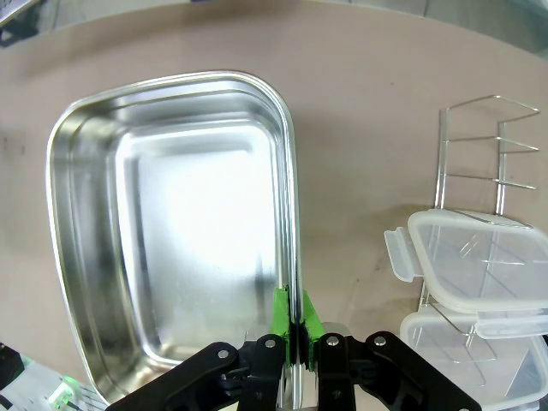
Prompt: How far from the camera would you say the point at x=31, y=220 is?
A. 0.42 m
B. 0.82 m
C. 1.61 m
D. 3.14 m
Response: A.

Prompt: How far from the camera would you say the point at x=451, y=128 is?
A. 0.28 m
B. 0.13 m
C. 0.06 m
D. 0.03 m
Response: A.

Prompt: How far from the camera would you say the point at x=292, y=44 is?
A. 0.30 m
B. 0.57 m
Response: A.

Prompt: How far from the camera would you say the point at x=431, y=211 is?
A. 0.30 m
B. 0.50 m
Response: A.

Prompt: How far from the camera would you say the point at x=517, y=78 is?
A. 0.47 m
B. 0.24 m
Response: B.

